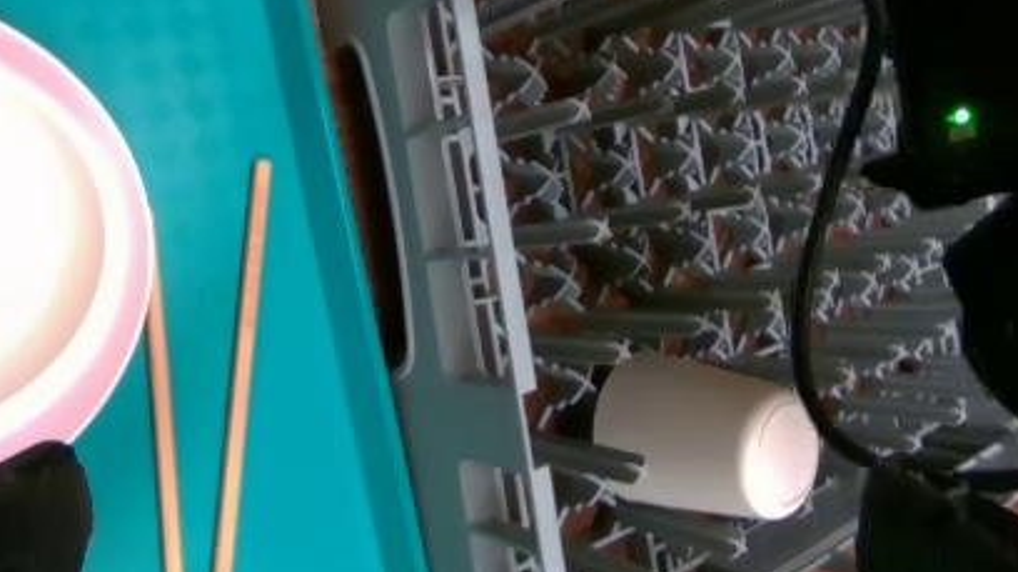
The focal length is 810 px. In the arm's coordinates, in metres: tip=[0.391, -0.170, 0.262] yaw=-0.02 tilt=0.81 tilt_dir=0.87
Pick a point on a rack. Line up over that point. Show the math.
Rack: at (500, 248)
Where the gripper would land: (102, 361)
Error right in the picture: about 0.122 m
Error up in the picture: about 0.044 m
Picture right, in the arm's axes = (cos(yaw), sin(yaw)) = (cos(-0.02), sin(-0.02)) = (1.000, -0.020)
Picture up, in the arm's axes = (-sin(yaw), cos(yaw)) = (0.020, 1.000)
Move = error right * picture right + error up * picture up = 0.122 * (1.000, -0.020) + 0.044 * (0.020, 1.000) = (0.123, 0.042) m
New position = tip + move = (0.391, -0.170) + (0.123, 0.042) = (0.514, -0.128) m
Distance to move = sqrt(0.123^2 + 0.042^2) = 0.130 m
Lined up already (within 0.02 m)? 0.130 >= 0.02, so no
